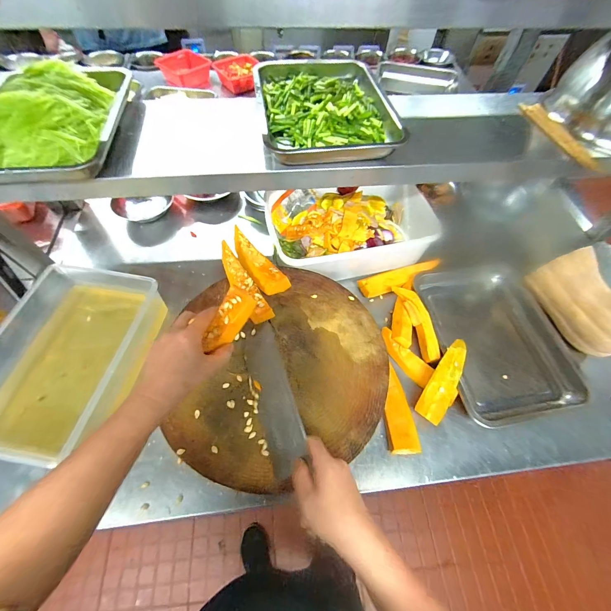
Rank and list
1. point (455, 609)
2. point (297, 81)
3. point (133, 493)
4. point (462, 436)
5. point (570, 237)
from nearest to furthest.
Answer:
1. point (133, 493)
2. point (462, 436)
3. point (297, 81)
4. point (570, 237)
5. point (455, 609)

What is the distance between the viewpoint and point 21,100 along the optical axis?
479mm

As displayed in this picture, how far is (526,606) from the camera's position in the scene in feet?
3.60

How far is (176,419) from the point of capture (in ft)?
1.52

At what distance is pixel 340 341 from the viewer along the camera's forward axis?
54.0cm

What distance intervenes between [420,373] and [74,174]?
721mm

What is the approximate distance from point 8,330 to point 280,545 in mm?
1194

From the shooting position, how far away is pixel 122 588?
1045 millimetres

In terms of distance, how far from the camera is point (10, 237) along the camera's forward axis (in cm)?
61.3

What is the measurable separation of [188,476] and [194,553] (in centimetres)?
92.1

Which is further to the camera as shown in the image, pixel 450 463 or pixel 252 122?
pixel 252 122

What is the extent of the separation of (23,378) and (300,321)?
0.54 meters

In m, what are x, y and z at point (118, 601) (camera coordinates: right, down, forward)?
(-0.666, 1.054, 1.041)

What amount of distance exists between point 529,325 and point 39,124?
3.426 ft

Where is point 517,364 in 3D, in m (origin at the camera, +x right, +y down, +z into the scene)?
(0.512, 0.143, 0.706)

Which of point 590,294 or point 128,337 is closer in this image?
point 128,337

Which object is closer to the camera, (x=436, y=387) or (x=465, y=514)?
(x=436, y=387)

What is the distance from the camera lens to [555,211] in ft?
3.30

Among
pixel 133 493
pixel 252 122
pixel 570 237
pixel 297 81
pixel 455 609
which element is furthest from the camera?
pixel 455 609

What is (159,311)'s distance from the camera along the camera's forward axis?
1.994 ft

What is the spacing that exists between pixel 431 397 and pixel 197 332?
43.3 centimetres

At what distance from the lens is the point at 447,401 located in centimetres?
54.1

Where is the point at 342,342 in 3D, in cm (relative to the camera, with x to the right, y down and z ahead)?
(6.9, 6.7, 53.9)
